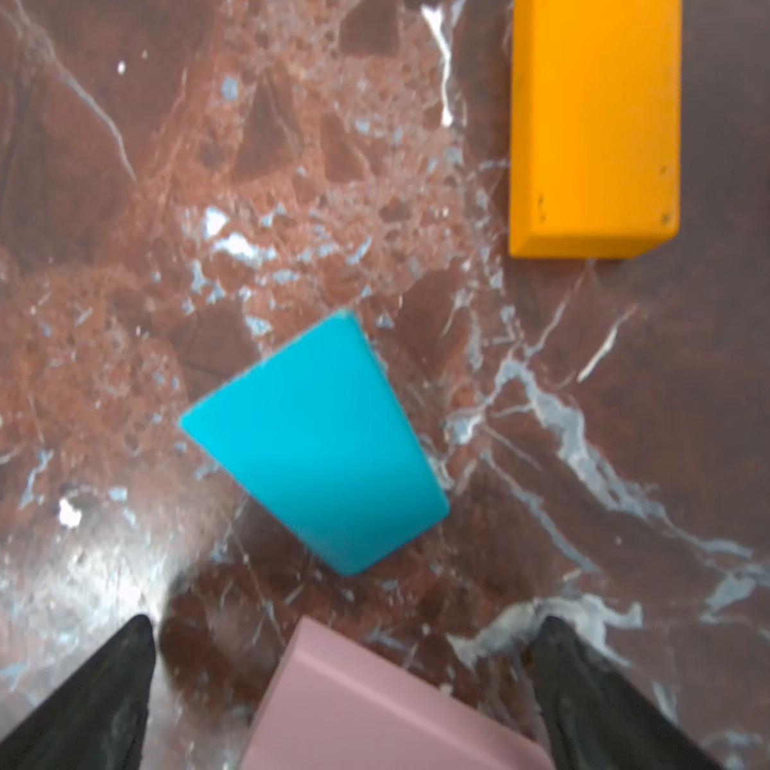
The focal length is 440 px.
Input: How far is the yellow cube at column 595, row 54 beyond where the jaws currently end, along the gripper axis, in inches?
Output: About 1.6 in
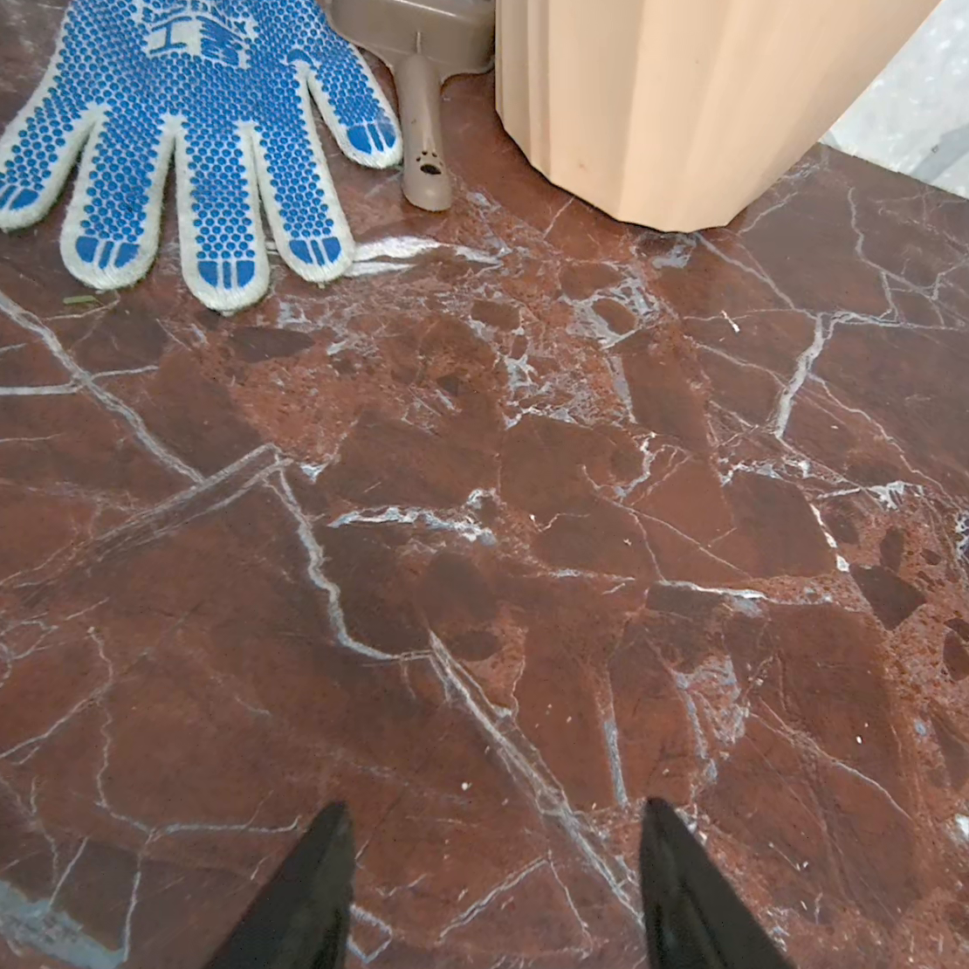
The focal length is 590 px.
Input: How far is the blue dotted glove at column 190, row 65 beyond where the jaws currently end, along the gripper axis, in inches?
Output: About 9.5 in
